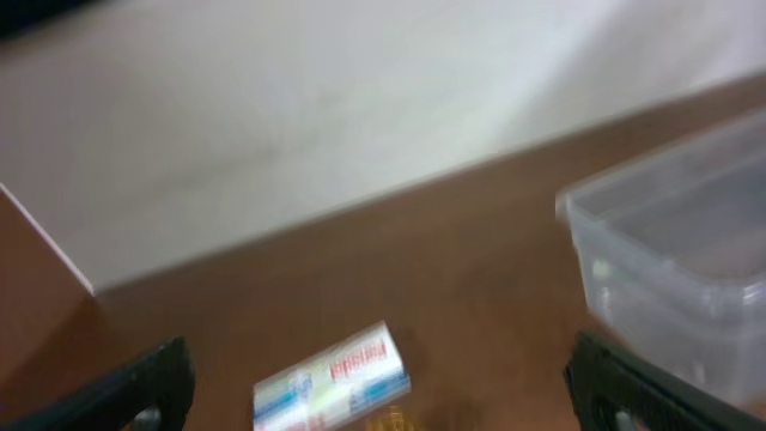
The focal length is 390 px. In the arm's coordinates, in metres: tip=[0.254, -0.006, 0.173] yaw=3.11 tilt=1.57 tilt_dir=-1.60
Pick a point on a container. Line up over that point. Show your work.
Container: at (666, 216)
Spot straight below the gripper: below the image
Error right in the image ~ 0.198 m
Error up in the image ~ 0.208 m
Image right, in the arm's axes = (cos(yaw), sin(yaw)) = (cos(3.11), sin(3.11)) = (-1.000, 0.032)
Image up, in the arm's axes = (-sin(yaw), cos(yaw)) = (-0.032, -1.000)
Move = error right * image right + error up * image up = 0.198 * (-1.000, 0.032) + 0.208 * (-0.032, -1.000) = (-0.205, -0.202) m
Goal = tip + move = (0.254, -0.006) + (-0.205, -0.202) = (0.049, -0.208) m
Distance to move = sqrt((-0.205)**2 + (-0.202)**2) = 0.288 m
Lined up to begin with (within 0.02 m)? 0.288 >= 0.02, so no
